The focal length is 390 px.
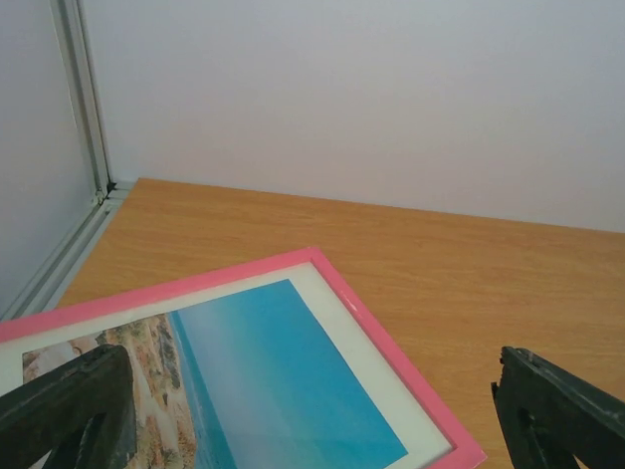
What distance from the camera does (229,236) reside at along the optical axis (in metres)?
0.597

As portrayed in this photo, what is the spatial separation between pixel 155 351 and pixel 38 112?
0.341m

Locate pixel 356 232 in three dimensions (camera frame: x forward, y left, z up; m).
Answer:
(0.654, -0.074, 0.003)

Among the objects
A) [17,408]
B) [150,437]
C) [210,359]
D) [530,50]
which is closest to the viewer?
[17,408]

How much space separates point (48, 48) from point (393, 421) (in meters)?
0.609

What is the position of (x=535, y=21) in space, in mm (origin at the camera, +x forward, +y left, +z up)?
(541, -315, 300)

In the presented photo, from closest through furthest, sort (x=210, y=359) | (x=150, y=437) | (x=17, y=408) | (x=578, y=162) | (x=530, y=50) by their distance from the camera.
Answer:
(x=17, y=408) → (x=150, y=437) → (x=210, y=359) → (x=530, y=50) → (x=578, y=162)

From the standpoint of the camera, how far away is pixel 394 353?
0.454 meters

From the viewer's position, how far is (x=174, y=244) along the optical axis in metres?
0.565

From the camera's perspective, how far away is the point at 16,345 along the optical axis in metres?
0.403

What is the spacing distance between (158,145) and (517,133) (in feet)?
1.985

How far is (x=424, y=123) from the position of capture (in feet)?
2.092

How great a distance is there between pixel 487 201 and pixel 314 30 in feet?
1.457

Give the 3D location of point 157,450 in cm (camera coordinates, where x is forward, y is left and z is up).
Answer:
(34.5, 13.8, -19.2)

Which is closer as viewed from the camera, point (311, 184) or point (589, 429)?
point (589, 429)

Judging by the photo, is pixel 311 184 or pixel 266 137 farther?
pixel 311 184

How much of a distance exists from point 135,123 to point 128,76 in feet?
0.251

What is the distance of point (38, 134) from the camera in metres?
0.494

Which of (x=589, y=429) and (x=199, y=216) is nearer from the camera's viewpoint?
(x=589, y=429)

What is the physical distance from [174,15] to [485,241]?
61.1 cm

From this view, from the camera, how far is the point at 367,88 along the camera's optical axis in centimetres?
59.8

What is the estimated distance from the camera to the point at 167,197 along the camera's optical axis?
2.144 ft

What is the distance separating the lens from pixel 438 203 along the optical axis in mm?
740
